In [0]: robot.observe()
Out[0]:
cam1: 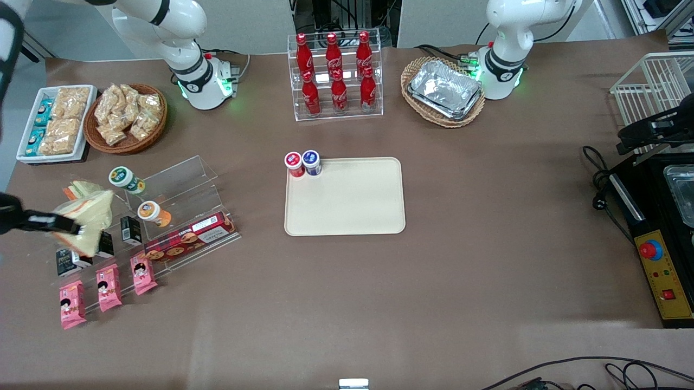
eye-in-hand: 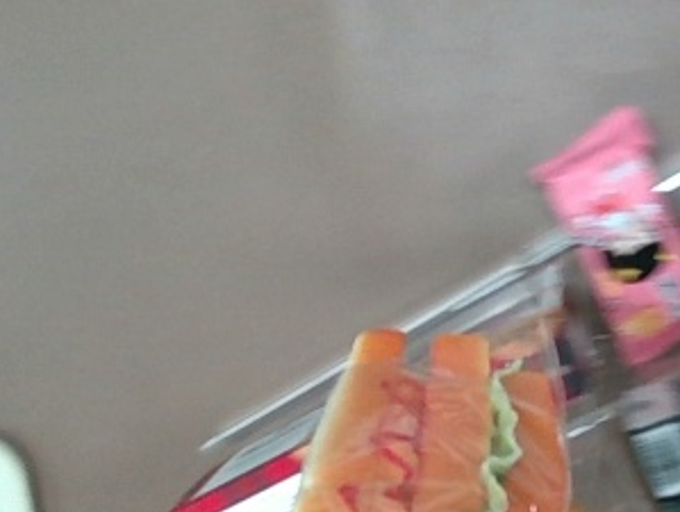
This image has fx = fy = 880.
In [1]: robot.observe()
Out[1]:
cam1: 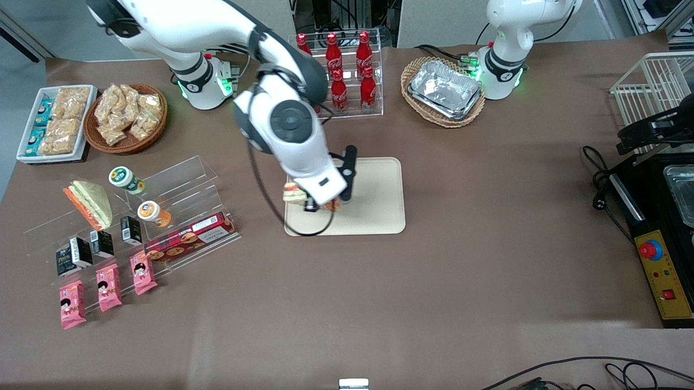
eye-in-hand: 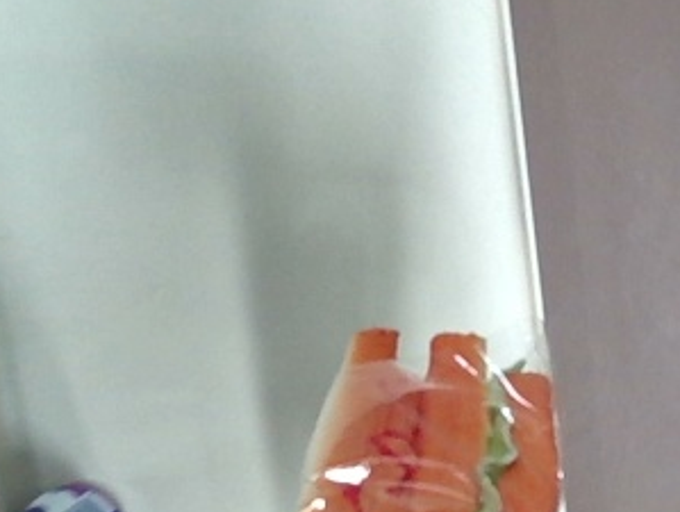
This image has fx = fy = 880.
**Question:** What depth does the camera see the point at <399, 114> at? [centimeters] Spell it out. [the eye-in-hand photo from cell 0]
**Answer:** Fifty-two centimetres.

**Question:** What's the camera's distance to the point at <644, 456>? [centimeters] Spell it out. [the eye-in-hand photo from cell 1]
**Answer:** Thirty-eight centimetres.

